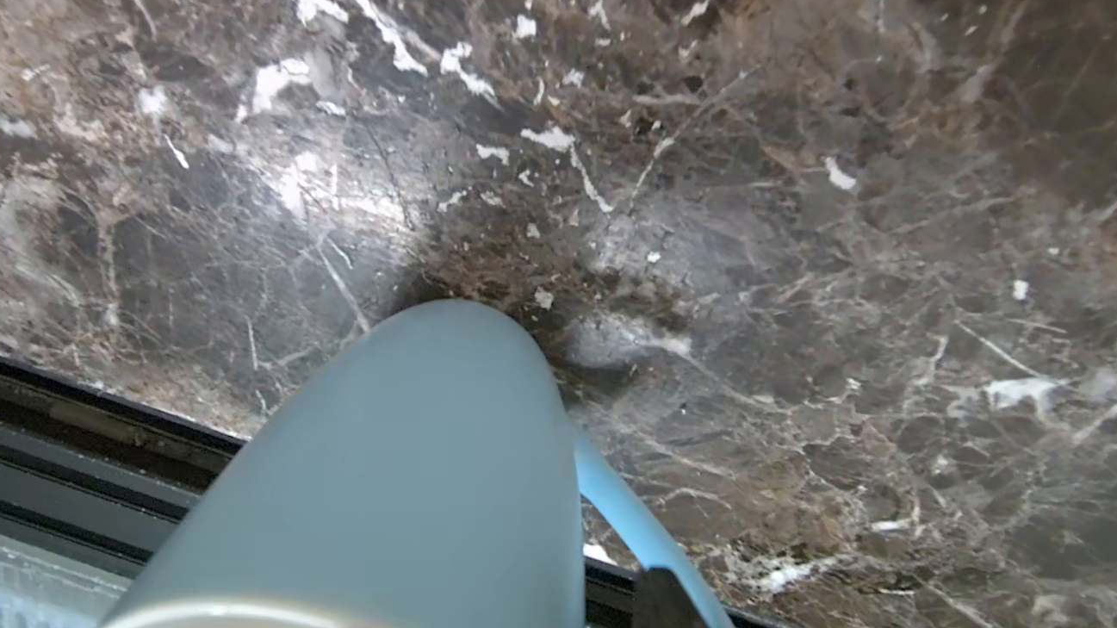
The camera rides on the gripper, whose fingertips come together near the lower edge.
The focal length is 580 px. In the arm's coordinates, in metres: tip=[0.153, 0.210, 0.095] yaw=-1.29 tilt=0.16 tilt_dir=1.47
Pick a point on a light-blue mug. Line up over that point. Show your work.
Light-blue mug: pixel (389, 523)
Going straight down, the gripper lands at: (525, 604)
Gap right in the picture ~ -0.020 m
Gap up in the picture ~ 0.017 m
Picture right, in the arm's axes = (cos(yaw), sin(yaw)) = (cos(-1.29), sin(-1.29)) = (0.277, -0.961)
Picture up, in the arm's axes = (-sin(yaw), cos(yaw)) = (0.961, 0.277)
Move = gap right * picture right + gap up * picture up = -0.020 * (0.277, -0.961) + 0.017 * (0.961, 0.277) = (0.011, 0.024) m
Goal = tip + move = (0.153, 0.210) + (0.011, 0.024) = (0.164, 0.234) m
Length of the move = sqrt(0.011**2 + 0.024**2) = 0.026 m
Lined up to begin with (within 0.02 m)? 0.026 >= 0.02, so no
